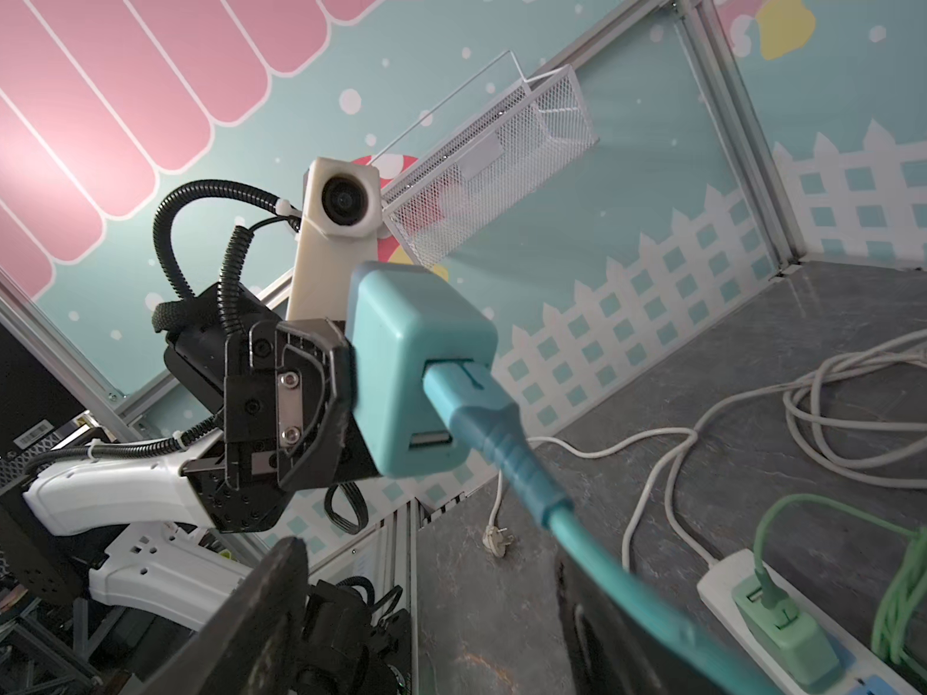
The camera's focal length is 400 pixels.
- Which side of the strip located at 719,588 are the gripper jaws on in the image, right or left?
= left
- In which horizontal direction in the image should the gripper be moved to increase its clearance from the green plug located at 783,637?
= left
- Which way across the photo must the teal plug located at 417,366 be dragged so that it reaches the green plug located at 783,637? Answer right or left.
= right
